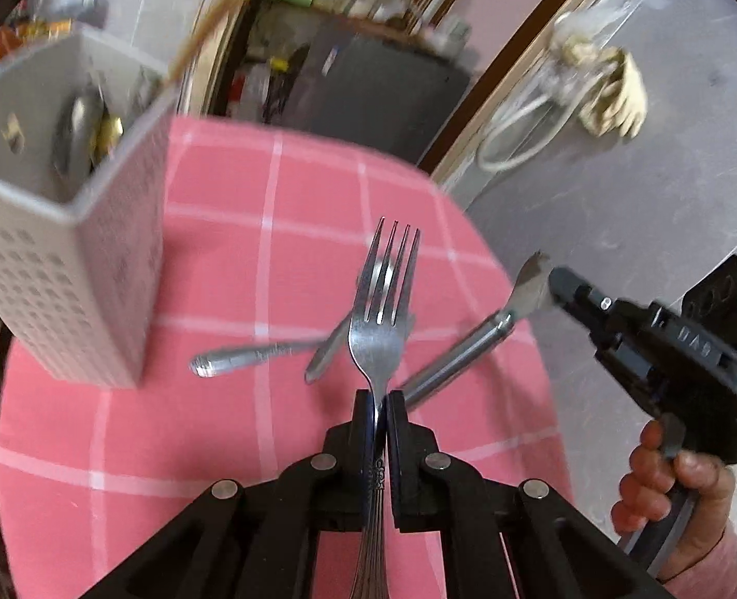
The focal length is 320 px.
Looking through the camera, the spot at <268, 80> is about 120.5 cm away.
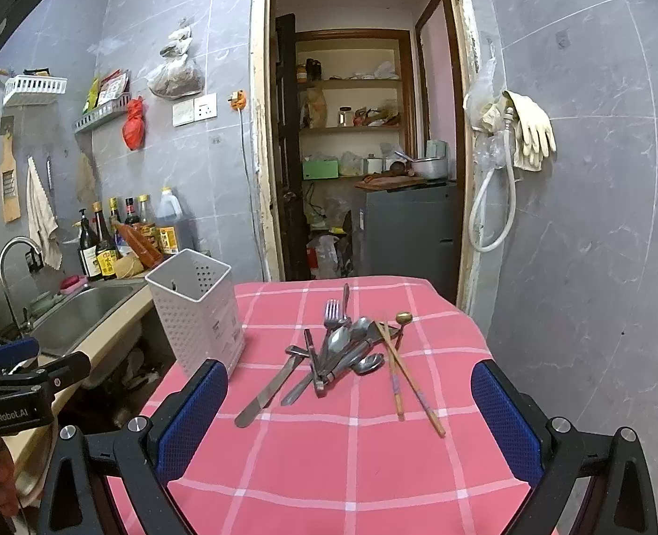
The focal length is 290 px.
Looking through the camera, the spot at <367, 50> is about 178.9 cm away.
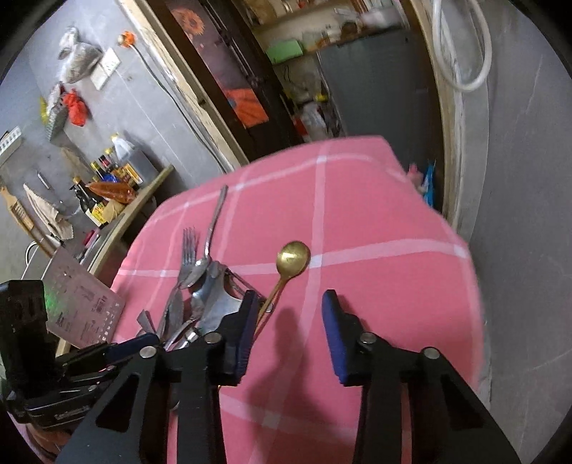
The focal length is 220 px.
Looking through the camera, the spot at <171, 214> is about 31.1 cm away.
